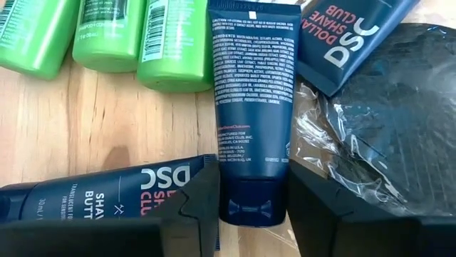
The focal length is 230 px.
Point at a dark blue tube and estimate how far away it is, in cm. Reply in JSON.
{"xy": [255, 27], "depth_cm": 9.7}
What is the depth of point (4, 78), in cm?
14.6
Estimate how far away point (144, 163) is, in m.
0.124
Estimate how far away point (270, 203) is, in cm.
8.7
